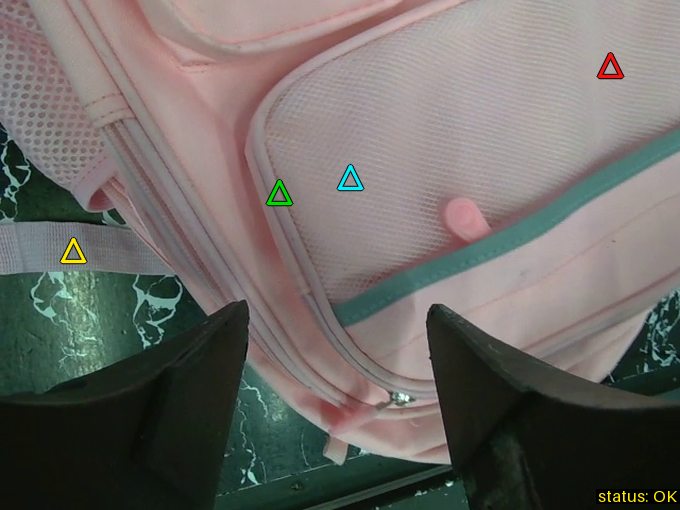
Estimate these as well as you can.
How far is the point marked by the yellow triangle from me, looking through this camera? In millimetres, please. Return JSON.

{"answer_mm": 221}

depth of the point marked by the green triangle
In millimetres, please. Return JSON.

{"answer_mm": 150}

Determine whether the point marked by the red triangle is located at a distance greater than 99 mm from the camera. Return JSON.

{"answer": true}

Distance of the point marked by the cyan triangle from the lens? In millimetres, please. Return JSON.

{"answer_mm": 155}

